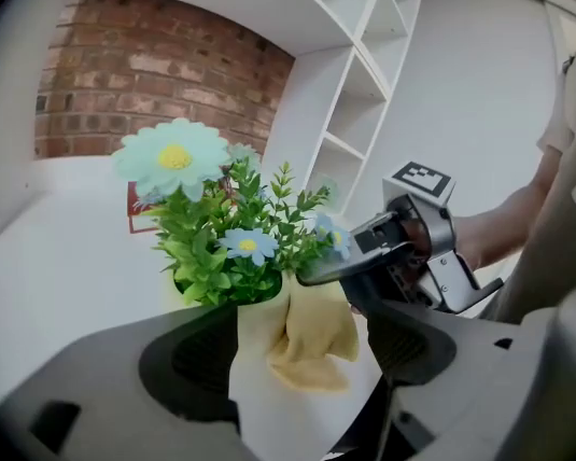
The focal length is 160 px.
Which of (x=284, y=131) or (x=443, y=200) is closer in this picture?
(x=443, y=200)

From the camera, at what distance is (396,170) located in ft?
0.477

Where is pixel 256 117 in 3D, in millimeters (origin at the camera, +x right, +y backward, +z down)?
(-122, -520, -410)

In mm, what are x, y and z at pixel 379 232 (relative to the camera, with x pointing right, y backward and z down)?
(81, -131, 2)

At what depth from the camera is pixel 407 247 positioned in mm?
122

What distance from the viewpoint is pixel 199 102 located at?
0.389 meters

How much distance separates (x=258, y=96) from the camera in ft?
1.557

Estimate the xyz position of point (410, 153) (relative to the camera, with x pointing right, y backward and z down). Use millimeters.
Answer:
(594, -615, -377)

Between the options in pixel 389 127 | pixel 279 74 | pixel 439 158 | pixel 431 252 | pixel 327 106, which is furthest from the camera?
pixel 389 127

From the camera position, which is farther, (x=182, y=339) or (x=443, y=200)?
(x=443, y=200)

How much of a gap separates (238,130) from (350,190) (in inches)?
18.56

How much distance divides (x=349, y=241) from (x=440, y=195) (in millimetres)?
97

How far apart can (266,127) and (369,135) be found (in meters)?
0.395

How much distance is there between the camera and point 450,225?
94 millimetres

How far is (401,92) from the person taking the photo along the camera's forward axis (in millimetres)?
558

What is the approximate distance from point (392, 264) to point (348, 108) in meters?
0.671

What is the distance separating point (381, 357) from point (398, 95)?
3.472 ft

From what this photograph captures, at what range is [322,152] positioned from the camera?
0.654 metres

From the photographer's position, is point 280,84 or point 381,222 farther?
point 280,84

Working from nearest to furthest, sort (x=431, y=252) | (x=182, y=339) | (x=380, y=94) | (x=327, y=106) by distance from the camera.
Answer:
(x=182, y=339)
(x=431, y=252)
(x=327, y=106)
(x=380, y=94)

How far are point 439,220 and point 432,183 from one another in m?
0.047

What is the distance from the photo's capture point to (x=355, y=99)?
498 mm

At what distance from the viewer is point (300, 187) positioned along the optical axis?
428 mm
